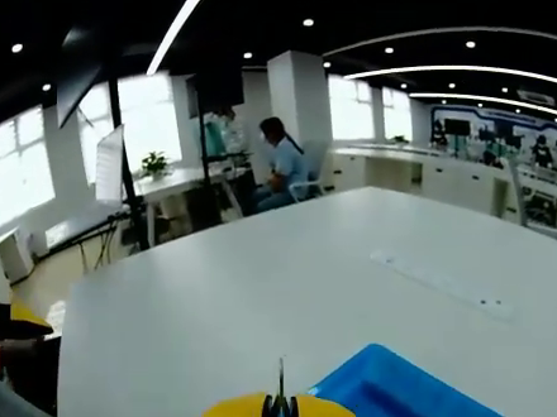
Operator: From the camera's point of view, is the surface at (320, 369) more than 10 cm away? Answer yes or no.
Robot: Yes
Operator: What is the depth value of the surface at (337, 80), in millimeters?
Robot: 4988
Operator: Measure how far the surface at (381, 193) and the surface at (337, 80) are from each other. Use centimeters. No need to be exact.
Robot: 482
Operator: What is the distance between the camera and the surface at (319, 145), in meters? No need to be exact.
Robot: 2.27
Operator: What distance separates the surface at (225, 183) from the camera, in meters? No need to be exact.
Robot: 2.25
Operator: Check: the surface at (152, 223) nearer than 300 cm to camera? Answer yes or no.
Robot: Yes
